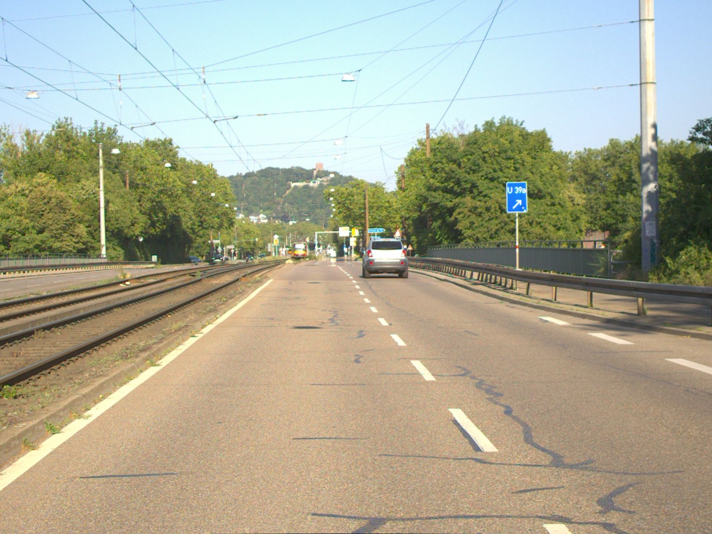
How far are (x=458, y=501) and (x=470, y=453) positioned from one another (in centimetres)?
208

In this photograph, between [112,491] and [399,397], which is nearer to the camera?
[112,491]

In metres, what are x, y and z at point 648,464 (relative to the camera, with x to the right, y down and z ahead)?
(2.06, 1.38, 10.78)

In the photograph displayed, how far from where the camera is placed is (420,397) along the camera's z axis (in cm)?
1543

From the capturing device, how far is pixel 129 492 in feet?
30.9

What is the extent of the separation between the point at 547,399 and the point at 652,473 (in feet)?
16.1

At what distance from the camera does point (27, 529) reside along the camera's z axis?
8.21 metres

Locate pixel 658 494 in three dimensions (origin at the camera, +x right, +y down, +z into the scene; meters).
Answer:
(1.87, 1.40, 9.47)

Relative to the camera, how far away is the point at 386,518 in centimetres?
858

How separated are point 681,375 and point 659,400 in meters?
3.01

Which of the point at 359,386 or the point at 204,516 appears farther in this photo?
the point at 359,386

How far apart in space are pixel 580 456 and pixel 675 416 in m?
2.86

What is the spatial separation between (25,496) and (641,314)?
871 inches

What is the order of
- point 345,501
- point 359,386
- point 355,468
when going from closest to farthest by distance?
point 345,501
point 355,468
point 359,386

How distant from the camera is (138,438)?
39.4 ft

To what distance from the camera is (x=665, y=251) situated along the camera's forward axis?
44.6 metres

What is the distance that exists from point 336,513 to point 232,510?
0.61 metres

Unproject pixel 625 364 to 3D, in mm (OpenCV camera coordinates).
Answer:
(3461, 1242, 19642)

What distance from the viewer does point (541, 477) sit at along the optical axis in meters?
10.1

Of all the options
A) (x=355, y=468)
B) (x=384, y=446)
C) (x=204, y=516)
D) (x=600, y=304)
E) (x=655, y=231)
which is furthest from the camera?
(x=655, y=231)

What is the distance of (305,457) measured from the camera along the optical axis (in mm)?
11047

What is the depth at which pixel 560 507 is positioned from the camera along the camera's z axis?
8.93 meters
